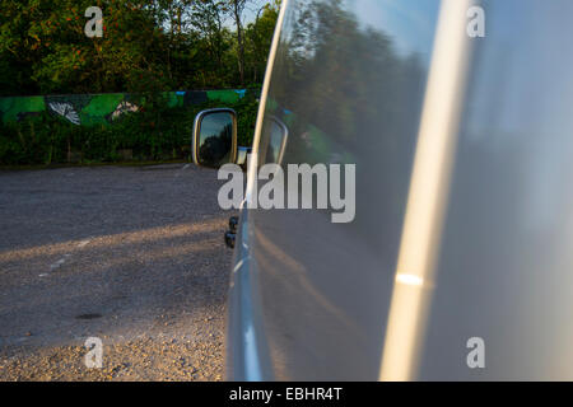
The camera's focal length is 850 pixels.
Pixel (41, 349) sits 3.113 metres from the camera.
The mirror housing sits 2.576 metres from the camera.
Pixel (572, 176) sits 1.150 metres from the camera.
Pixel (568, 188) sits 1.150 metres from the camera.
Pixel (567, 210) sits 1.146 metres from the camera.
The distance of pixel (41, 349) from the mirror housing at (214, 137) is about 1.131 metres.
